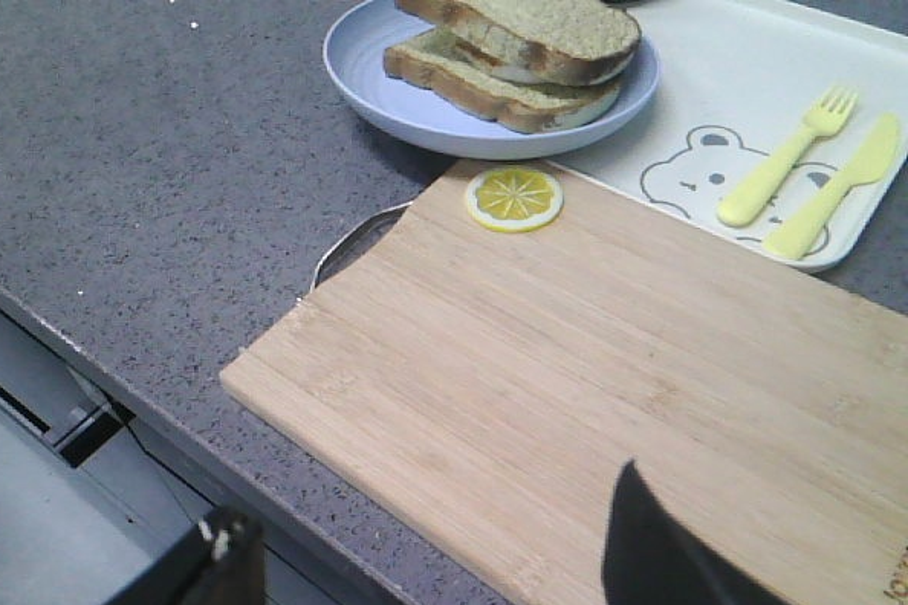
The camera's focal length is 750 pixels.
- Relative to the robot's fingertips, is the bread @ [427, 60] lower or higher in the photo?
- The bread @ [427, 60] is higher in the photo.
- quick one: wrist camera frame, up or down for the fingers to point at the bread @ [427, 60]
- Head up to aim at the bread @ [427, 60].
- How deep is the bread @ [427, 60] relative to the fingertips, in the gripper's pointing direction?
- 43.9 centimeters.
